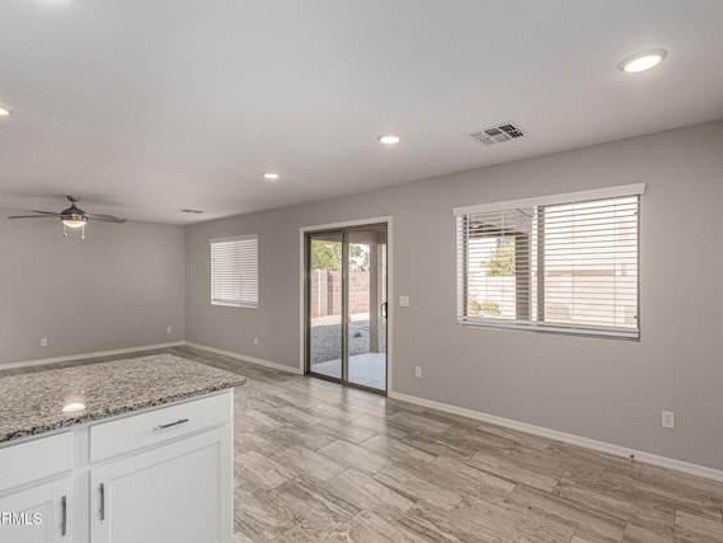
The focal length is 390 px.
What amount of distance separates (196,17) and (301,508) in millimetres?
2681

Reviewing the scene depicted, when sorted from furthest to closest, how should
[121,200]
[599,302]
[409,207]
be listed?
[121,200], [409,207], [599,302]

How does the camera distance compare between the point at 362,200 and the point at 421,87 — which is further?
the point at 362,200

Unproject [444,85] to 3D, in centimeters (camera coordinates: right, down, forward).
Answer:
(47, -106, 225)

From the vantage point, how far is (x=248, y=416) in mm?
4014

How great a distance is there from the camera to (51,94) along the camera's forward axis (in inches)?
90.5

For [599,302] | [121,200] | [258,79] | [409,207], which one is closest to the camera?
[258,79]

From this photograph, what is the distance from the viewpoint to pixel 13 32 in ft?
5.61

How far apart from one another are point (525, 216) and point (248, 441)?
3.20 meters

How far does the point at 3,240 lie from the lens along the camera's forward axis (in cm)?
594

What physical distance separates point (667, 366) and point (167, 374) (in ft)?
11.1

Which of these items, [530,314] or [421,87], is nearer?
[421,87]

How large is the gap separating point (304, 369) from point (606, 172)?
4.36 metres

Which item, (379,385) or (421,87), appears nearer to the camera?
(421,87)

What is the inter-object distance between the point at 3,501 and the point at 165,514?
0.56 metres

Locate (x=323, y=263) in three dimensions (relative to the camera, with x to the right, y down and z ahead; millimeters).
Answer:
(-539, -108, 5515)

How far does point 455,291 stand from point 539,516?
212 centimetres

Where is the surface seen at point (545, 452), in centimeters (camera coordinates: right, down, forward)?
(149, 146, 319)

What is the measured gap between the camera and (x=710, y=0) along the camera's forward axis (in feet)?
5.15

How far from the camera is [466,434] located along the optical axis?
3.55 meters

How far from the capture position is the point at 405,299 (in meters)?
4.48

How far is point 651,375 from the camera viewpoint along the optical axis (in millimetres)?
2994

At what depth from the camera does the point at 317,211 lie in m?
5.50
